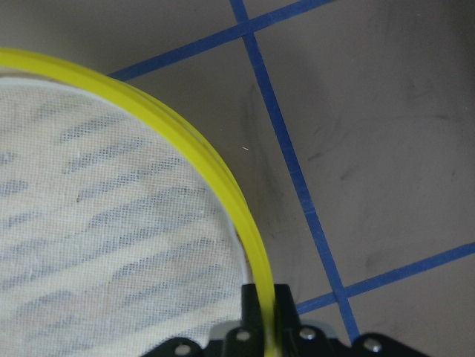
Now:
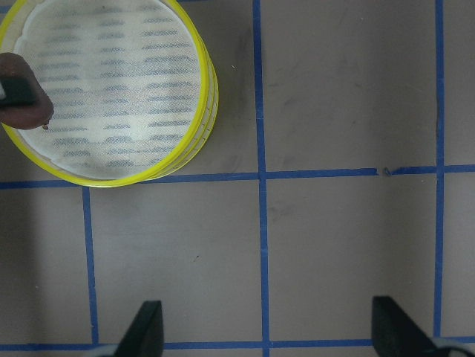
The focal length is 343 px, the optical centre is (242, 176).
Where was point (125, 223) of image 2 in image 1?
out of view
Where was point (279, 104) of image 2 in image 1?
[333, 182]
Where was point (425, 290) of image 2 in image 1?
out of view
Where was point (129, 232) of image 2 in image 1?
out of view
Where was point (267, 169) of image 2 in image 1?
[345, 284]
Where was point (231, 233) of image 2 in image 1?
out of view
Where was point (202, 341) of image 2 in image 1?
out of view
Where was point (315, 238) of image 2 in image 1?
out of view
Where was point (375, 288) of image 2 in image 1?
out of view
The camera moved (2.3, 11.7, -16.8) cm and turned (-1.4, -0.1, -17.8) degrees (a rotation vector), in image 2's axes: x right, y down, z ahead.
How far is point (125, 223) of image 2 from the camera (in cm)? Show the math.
In image 1: out of view, so can't triangulate
Depth by eye ≈ 47.7 cm
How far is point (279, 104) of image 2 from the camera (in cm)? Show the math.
In image 1: (333, 182)
Lens distortion: small
With the camera's turn undone = (333, 182) rotated by (1.4, 0.1, 17.8) degrees = (329, 201)
Disparity in y = 201 − 104 = 97 px
Pixels from centre = 201 − 176 = 25 px
Depth = (focal length × move down − pixels from centre × move ahead) / disparity = (343 × 11.7 − 25 × (-16.8)) / 97 = (4013.1 − (-420)) / 97 = 4433.1 / 97 = 45.7 cm
